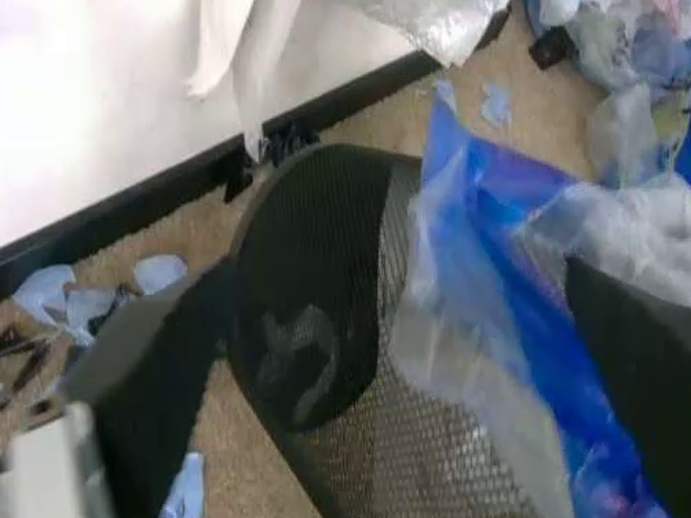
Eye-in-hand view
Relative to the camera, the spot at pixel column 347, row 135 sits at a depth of 62.1 centimeters.
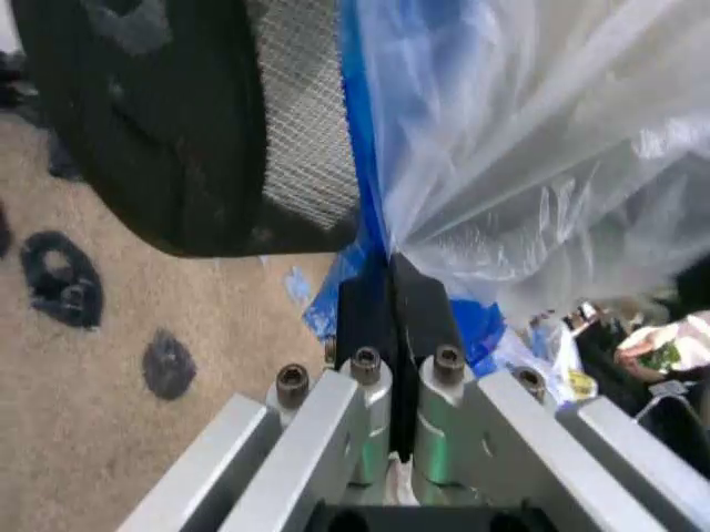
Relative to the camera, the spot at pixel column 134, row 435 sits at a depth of 35.5 centimeters.
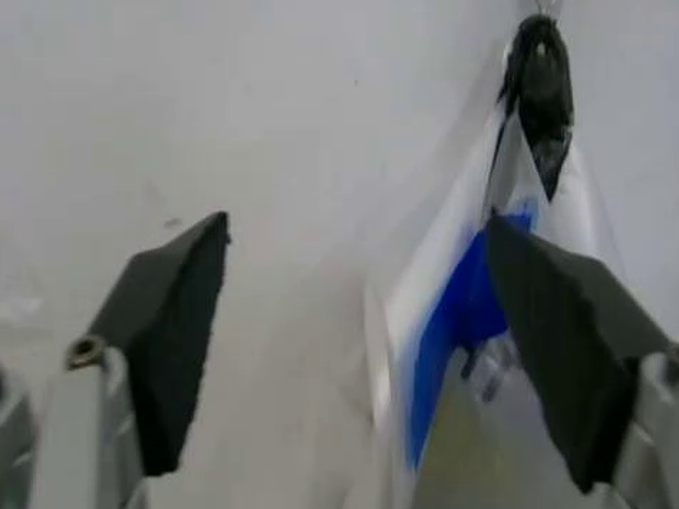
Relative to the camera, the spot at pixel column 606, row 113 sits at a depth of 39.7 centimeters.
